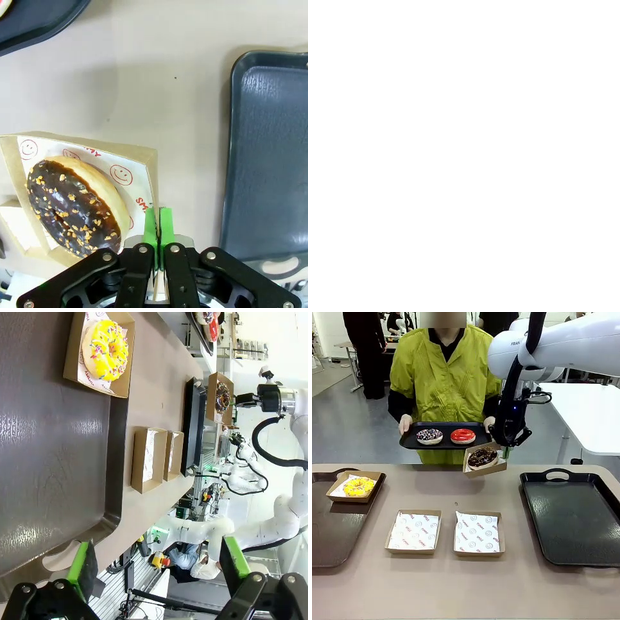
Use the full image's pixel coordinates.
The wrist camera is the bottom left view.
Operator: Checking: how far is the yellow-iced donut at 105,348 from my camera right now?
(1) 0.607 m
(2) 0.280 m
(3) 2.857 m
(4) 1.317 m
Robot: (2) 0.280 m
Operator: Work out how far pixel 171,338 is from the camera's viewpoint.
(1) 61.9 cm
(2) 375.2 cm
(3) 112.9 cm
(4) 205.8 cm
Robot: (1) 61.9 cm
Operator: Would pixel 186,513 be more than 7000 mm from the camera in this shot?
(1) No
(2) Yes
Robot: (1) No
